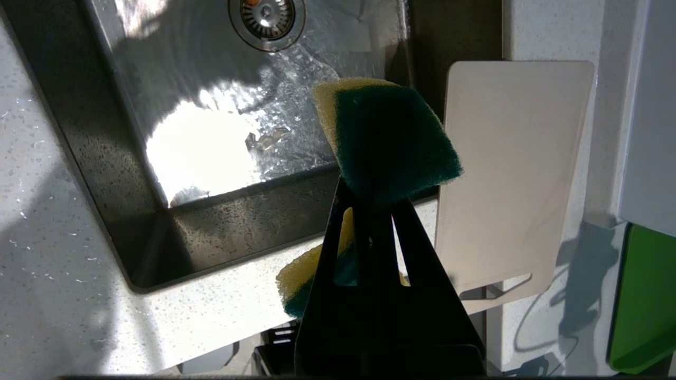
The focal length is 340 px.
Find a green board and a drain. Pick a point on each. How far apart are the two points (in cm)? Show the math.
Green board: at (644, 329), depth ~ 76.6 cm
Drain: at (268, 20), depth ~ 52.4 cm
Offset in the image plane ~ 99.0 cm
Depth offset = 76.6 - 52.4 = 24.2 cm
Total distance = sqrt(offset in the image plane**2 + depth offset**2) = sqrt(99.0**2 + 24.2**2) = 101.9 cm
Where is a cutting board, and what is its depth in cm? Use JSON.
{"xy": [515, 101], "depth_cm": 44.2}
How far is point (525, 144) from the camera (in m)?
0.471
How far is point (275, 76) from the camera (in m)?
0.548
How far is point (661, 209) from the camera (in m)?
0.489
